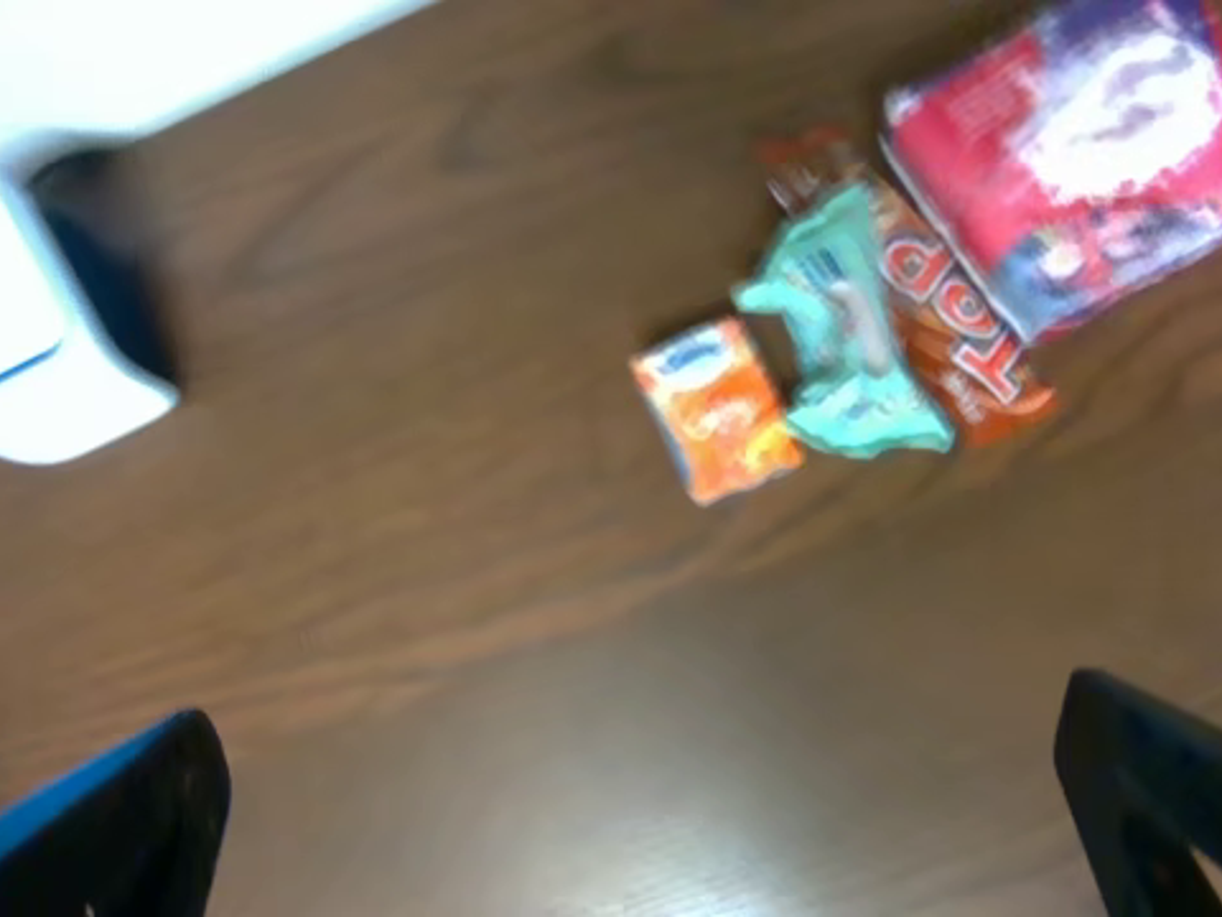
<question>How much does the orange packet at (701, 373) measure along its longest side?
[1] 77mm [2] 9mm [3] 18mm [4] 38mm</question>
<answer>[1]</answer>
